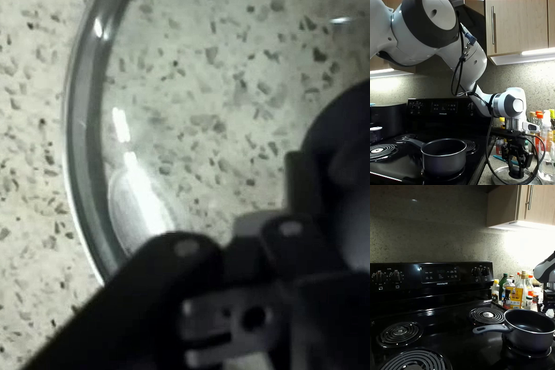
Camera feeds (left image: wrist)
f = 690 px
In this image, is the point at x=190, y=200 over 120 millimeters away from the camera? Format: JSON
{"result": true}
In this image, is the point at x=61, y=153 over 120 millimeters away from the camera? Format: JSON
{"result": true}
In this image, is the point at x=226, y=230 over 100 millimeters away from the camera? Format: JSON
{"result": true}
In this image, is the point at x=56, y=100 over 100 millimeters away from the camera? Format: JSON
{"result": true}
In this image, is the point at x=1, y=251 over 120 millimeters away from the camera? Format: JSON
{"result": true}
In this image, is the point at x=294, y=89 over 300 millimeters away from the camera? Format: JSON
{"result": false}
